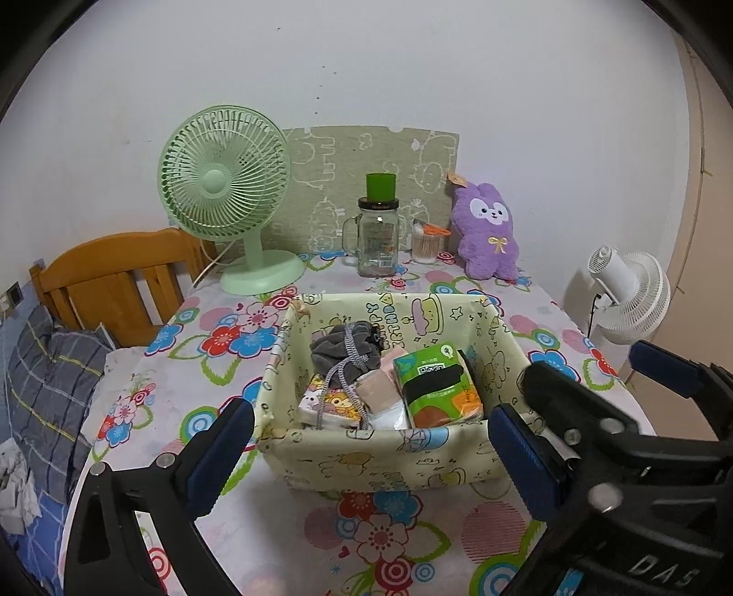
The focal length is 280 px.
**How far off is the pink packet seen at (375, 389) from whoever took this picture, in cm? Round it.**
From where the picture was taken, the pink packet seen at (375, 389) is about 21 cm away.

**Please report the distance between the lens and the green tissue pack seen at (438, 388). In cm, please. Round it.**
The camera sees the green tissue pack seen at (438, 388) at a depth of 20 cm.

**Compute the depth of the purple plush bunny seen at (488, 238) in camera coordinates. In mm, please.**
The z-distance from the camera to the purple plush bunny seen at (488, 238) is 497 mm.

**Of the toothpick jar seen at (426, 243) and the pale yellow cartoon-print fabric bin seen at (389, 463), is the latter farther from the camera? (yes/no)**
no

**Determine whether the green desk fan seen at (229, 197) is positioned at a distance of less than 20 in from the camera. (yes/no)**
yes

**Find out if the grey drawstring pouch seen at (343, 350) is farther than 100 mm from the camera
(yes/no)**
yes

